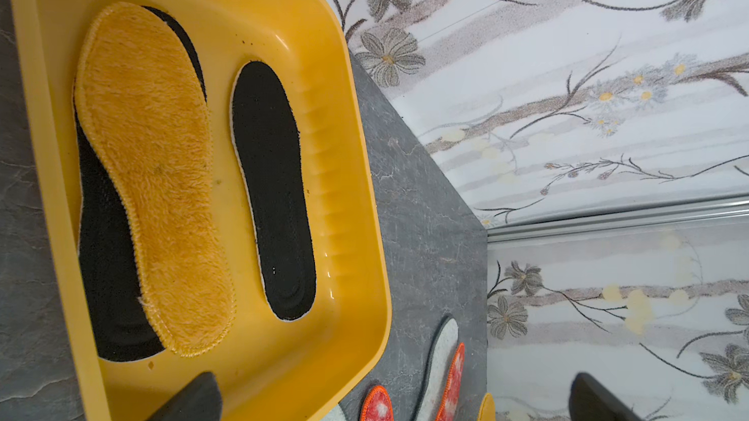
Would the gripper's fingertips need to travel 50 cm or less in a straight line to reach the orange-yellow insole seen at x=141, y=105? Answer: Yes
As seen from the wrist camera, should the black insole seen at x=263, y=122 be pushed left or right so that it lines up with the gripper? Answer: Right
